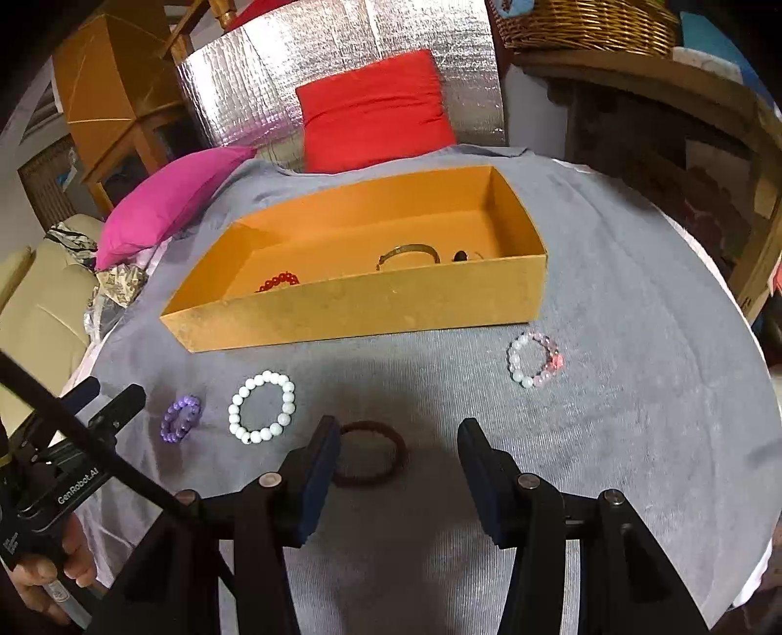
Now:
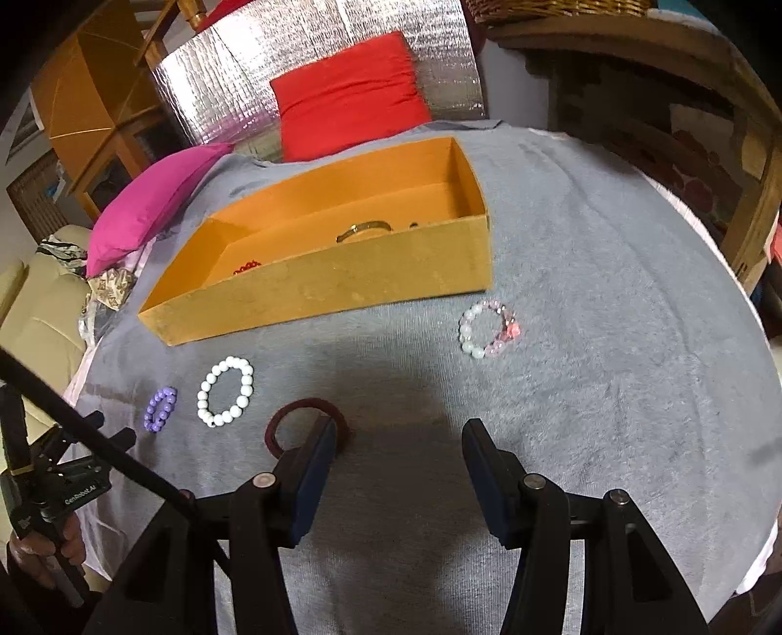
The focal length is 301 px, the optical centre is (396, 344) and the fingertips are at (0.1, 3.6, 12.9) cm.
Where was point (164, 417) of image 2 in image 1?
[186, 428]
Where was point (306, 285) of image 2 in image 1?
[352, 304]
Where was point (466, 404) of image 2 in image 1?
[518, 429]
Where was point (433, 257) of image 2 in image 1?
[489, 289]
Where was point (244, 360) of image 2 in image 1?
[284, 376]
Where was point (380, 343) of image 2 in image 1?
[434, 368]
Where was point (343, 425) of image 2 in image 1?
[401, 449]
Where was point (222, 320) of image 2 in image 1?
[254, 331]
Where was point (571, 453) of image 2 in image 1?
[608, 473]
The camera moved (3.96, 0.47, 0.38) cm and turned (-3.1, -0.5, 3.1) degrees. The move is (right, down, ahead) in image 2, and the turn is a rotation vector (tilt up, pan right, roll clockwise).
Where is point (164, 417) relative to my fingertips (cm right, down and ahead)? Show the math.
Match in image 1: (186, 428)
Lens distortion: too large to triangulate
Estimated depth ≈ 22.6 cm
Right of the camera ≈ -22.8 cm
Down from the camera ≈ 7.2 cm
Offset = (right, down, depth) - fingertips = (-22.8, 7.2, 22.6) - (0.1, 3.6, 12.9) = (-22.9, 3.6, 9.7) cm
Between the fingers? no
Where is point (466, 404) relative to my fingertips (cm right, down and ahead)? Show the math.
Match in image 1: (518, 429)
Lens distortion: too large to triangulate
Estimated depth ≈ 17.1 cm
Right of the camera ≈ 4.1 cm
Down from the camera ≈ 3.5 cm
Offset = (right, down, depth) - fingertips = (4.1, 3.5, 17.1) - (0.1, 3.6, 12.9) = (4.0, -0.1, 4.2) cm
Between the fingers? no
